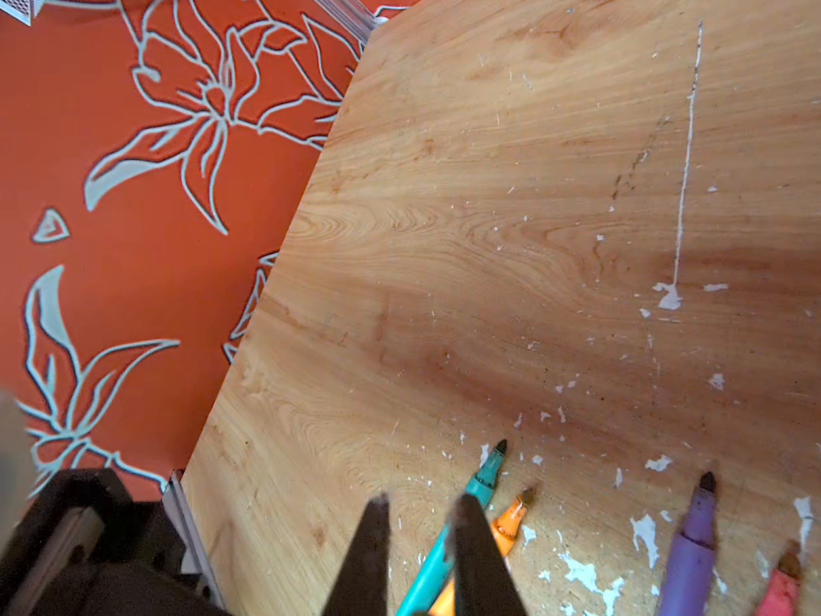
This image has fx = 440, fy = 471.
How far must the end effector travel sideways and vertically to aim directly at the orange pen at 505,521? right 47 millimetres / down 134 millimetres
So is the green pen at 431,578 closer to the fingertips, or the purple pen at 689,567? the purple pen
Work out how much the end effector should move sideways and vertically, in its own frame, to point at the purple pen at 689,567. right 106 millimetres / down 90 millimetres
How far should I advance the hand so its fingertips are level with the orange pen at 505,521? ~93 millimetres
